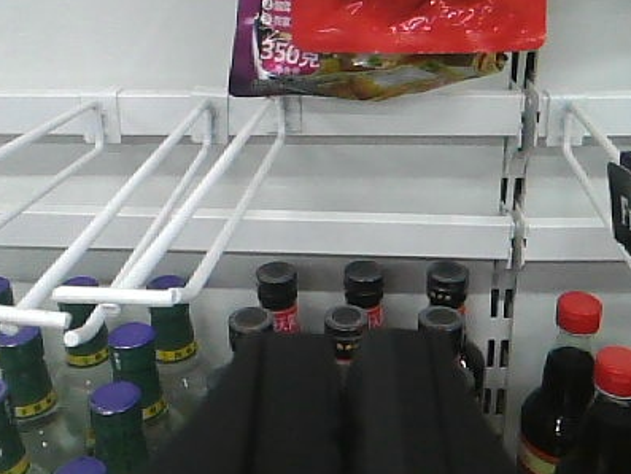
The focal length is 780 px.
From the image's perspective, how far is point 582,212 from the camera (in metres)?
0.59

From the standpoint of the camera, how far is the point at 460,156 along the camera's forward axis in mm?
579

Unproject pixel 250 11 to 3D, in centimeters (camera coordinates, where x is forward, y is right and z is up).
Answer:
(45.0, -3.8, 13.1)

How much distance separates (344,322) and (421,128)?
145mm

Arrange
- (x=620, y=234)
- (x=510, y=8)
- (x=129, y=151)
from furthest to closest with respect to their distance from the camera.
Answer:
(x=129, y=151)
(x=510, y=8)
(x=620, y=234)

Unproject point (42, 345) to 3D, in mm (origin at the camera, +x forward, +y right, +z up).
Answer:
(568, -191, -76)

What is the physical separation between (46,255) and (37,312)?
0.37 meters

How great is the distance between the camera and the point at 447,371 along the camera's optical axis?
0.10 metres

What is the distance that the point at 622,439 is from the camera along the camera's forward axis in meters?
0.50

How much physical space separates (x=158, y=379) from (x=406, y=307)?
197 millimetres

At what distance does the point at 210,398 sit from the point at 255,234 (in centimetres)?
49.3

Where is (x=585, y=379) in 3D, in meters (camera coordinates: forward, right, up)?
(0.573, 0.196, -0.103)

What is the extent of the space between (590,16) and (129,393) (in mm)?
390

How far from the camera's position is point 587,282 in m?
0.62

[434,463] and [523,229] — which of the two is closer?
[434,463]

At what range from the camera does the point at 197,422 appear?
3.63 inches

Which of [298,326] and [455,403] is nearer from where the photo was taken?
[455,403]

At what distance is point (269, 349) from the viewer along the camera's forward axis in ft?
0.36

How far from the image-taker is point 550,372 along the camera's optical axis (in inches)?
23.22

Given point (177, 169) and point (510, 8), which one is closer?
point (510, 8)

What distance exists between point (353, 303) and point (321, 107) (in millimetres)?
150

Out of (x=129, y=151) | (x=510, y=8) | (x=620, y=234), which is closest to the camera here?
(x=620, y=234)

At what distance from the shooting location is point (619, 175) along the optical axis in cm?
29.7
